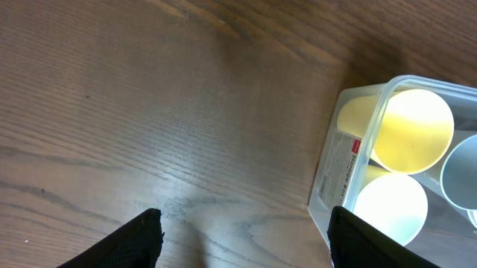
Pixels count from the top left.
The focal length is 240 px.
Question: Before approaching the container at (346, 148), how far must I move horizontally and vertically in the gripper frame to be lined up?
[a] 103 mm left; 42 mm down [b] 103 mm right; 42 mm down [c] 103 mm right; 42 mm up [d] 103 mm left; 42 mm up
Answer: b

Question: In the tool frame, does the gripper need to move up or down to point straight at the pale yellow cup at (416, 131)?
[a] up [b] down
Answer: b

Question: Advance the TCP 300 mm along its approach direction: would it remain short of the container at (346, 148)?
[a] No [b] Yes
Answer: a

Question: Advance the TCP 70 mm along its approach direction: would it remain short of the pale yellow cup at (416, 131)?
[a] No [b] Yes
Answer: b

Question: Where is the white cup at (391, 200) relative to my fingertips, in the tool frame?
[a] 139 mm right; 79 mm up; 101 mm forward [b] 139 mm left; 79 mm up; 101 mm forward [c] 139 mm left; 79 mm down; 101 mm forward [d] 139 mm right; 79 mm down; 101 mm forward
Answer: d

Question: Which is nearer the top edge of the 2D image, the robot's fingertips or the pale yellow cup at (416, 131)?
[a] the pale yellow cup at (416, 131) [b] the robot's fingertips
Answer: a

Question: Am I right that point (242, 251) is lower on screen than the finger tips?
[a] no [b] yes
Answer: b

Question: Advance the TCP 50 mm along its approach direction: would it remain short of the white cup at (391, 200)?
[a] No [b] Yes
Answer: b

